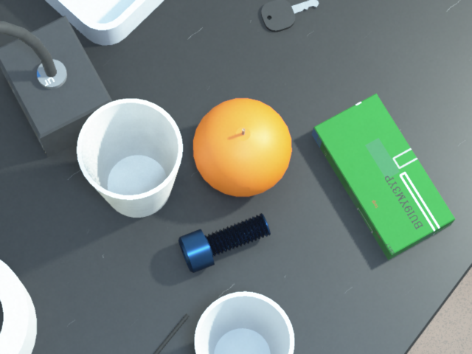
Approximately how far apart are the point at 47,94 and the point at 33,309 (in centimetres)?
17.1

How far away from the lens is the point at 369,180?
1041 mm

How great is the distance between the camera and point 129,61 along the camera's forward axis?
1.089 m

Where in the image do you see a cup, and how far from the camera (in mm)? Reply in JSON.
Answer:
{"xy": [130, 155], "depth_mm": 1060}

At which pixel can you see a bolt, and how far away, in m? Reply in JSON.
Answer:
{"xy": [220, 241], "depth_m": 1.024}

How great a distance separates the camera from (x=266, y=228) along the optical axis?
3.377 ft

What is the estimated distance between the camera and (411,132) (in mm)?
1075

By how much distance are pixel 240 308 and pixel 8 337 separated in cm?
17.7

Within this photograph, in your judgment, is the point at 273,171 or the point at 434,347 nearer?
the point at 273,171

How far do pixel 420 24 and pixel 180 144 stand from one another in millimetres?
266

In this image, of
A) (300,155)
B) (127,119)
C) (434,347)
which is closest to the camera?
(127,119)

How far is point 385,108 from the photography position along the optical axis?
105.8 centimetres

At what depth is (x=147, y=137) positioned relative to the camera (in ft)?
3.364

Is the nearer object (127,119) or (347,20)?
(127,119)

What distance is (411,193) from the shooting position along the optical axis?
1038 mm

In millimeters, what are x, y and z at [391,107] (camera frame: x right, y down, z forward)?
(131, -59, 1081)

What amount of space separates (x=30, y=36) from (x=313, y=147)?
0.841 feet

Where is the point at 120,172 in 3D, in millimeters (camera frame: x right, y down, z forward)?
(-95, -3, 1057)

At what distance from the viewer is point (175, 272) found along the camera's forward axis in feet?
3.410
